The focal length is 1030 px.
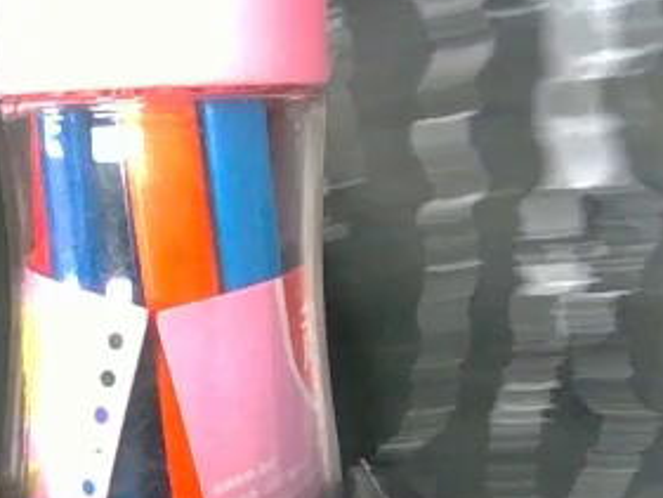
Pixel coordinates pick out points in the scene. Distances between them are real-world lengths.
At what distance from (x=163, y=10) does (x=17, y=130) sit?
0.023 meters

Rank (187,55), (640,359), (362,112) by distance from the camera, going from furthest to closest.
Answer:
(362,112) > (640,359) > (187,55)

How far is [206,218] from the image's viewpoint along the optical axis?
11.4 centimetres

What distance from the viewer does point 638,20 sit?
0.908ft

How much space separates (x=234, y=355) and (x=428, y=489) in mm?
188

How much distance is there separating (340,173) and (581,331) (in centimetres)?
8.5

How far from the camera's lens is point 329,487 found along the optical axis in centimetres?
13.2

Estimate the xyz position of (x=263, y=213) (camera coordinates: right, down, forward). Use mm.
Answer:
(-8, -4, 118)

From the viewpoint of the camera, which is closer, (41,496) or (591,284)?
(41,496)

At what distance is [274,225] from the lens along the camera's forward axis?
0.120 metres

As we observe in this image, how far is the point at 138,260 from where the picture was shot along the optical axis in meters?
0.113

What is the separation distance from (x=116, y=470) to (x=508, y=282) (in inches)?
7.35

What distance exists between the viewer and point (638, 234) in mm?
272

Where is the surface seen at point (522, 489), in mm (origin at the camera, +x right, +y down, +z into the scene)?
(51, 65, 280)

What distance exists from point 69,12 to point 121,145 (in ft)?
0.049

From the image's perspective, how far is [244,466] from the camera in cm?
11.9

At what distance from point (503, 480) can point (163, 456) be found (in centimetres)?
18.4

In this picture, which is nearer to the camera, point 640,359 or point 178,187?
point 178,187

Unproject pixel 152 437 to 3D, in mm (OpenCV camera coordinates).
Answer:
(-21, 22, 115)

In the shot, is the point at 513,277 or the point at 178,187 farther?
the point at 513,277

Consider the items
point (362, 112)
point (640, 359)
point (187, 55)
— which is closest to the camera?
point (187, 55)

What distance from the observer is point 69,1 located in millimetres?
109

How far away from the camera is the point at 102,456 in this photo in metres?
0.115
